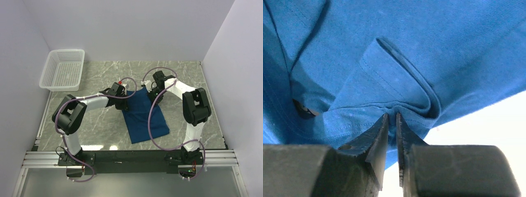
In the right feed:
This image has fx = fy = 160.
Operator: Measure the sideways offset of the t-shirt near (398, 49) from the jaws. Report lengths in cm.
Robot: right 0.6 centimetres
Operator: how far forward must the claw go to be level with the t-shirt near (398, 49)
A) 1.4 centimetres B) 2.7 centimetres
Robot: B) 2.7 centimetres
